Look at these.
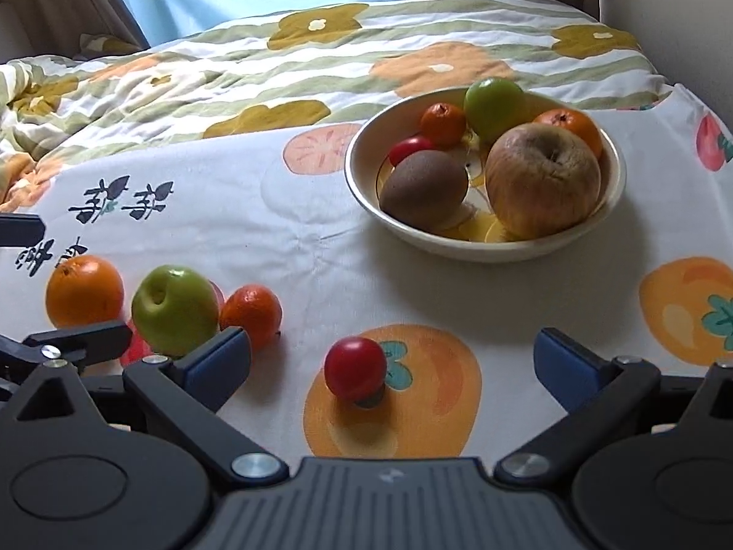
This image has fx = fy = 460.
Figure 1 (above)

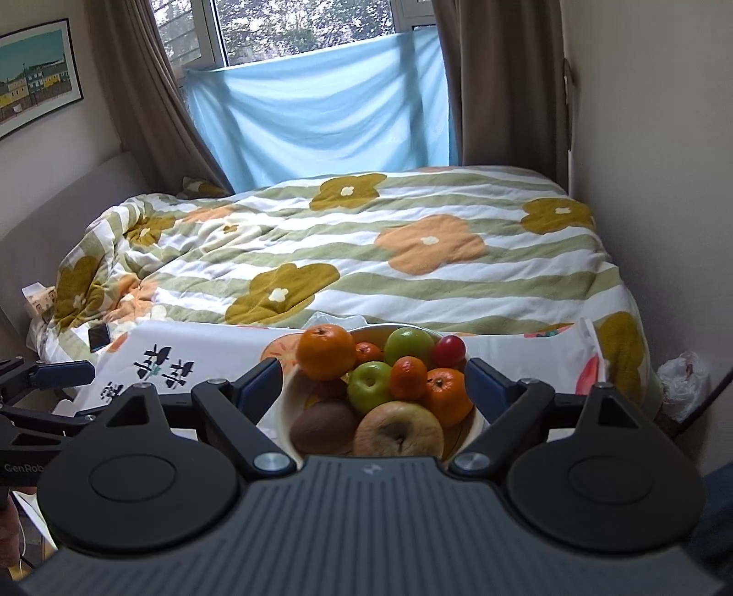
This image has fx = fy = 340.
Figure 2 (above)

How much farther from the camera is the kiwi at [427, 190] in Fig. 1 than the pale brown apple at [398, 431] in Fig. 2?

4.8 centimeters

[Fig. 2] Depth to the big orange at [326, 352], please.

around 31.7 centimeters

